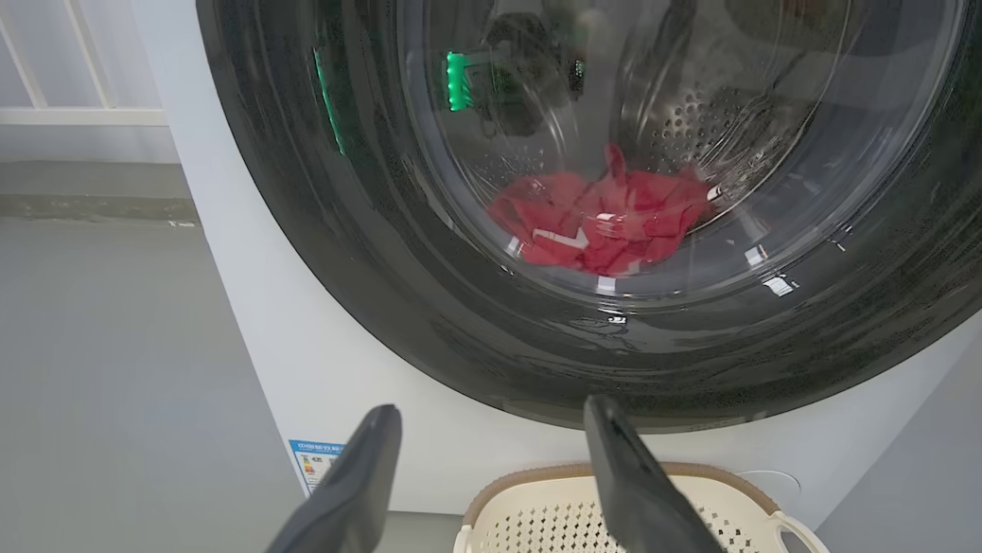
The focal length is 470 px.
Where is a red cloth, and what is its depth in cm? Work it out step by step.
Location: (605, 225)
Edges: (521, 245), (698, 181)
Apparent size = sqrt((698 - 521)**2 + (245 - 181)**2) = 188 px
Physical size ~ 13.5 cm
Depth = focal length * physical size / apparent size = 470 * 13.5 / 188 = 33.8 cm
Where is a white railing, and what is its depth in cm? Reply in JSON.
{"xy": [67, 116], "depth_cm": 86.7}
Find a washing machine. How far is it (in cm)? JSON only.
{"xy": [693, 206], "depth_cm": 33.7}
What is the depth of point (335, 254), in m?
0.278
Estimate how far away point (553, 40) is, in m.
0.269
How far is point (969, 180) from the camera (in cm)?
23.4
